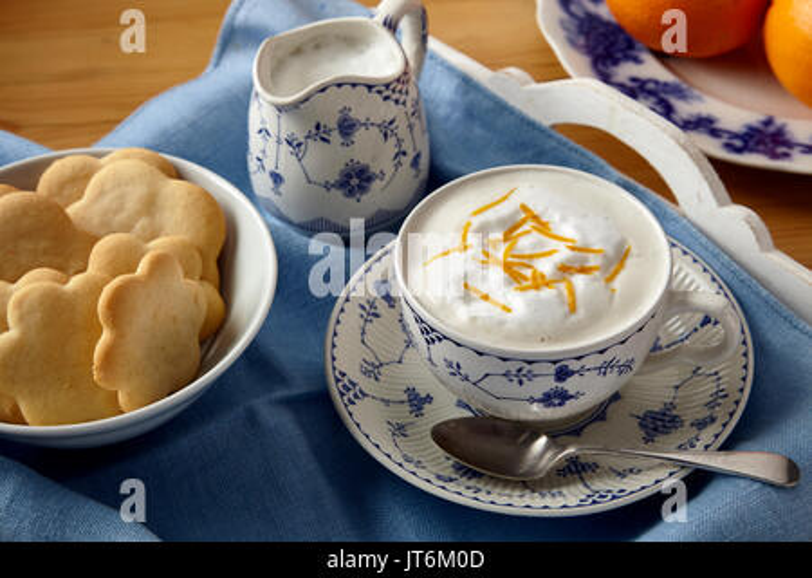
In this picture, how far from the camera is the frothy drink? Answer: 49.4 cm
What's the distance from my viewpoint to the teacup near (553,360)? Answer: 47.5 cm
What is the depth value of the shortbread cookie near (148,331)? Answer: 49.6 cm
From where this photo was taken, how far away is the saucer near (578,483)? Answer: 49.8 cm
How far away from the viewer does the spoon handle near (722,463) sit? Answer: 48.5 cm
